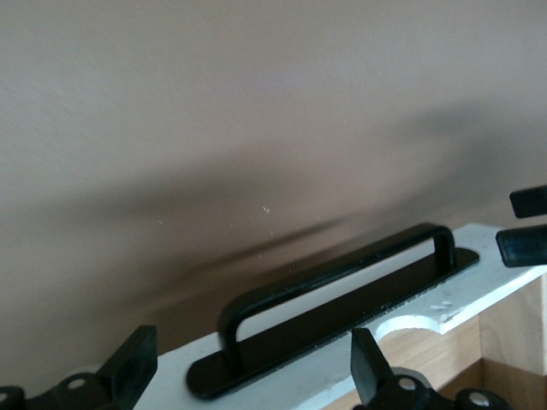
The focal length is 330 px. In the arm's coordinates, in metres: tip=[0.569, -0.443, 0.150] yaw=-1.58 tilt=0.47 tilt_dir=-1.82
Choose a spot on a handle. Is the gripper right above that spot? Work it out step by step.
Handle: pixel (342, 282)
Going straight down, the gripper lands at: (242, 317)
Offset right in the picture ≈ 0.077 m
Offset up in the picture ≈ -0.001 m
Picture right, in the arm's axes = (cos(yaw), sin(yaw)) = (cos(-1.58), sin(-1.58)) = (-0.009, -1.000)
Picture up, in the arm's axes = (-sin(yaw), cos(yaw)) = (1.000, -0.009)
Move = offset right × picture right + offset up × picture up = 0.077 × (-0.009, -1.000) + (-0.001) × (1.000, -0.009) = (-0.002, -0.077) m
New position = tip + move = (0.569, -0.443) + (-0.002, -0.077) = (0.567, -0.520) m
Distance to move = √((-0.002)² + (-0.077)²) = 0.077 m
Lined up (within 0.02 m)? 0.077 ≥ 0.02, so no
